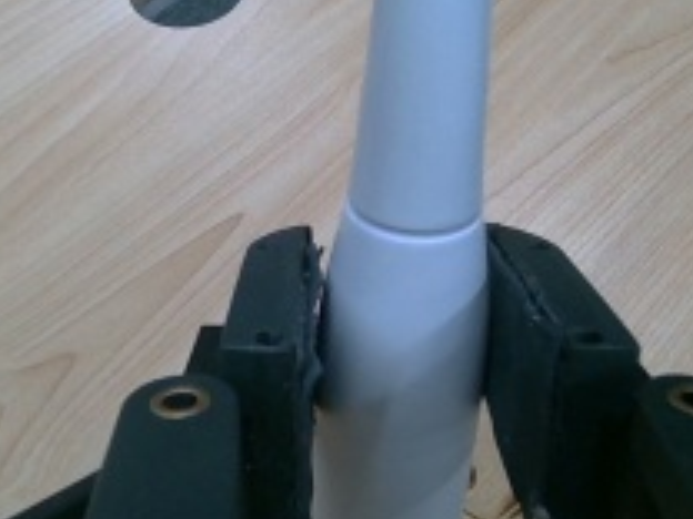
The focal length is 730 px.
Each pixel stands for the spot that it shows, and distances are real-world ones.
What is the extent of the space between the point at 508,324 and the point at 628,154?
0.651ft

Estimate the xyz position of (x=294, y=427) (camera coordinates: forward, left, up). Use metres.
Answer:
(0.078, 0.006, -0.018)

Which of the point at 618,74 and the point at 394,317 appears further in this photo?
the point at 618,74

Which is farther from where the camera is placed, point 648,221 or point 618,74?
point 618,74

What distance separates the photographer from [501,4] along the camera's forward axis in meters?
0.301

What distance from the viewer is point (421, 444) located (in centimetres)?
9.8

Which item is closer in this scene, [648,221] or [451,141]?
[451,141]

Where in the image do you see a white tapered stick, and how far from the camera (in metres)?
(411, 261), 0.087 metres

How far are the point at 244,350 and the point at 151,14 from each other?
26.2 centimetres

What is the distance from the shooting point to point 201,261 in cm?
24.1

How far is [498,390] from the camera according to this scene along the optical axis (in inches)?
3.69

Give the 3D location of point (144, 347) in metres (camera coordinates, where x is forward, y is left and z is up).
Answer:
(0.226, 0.064, -0.028)

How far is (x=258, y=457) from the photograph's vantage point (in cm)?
7.8

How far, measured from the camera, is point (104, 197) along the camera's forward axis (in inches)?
9.93

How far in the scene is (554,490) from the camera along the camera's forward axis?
0.080m

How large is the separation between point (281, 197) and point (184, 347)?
0.063m

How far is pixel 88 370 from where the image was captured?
222 millimetres

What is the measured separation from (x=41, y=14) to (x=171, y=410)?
0.903 ft
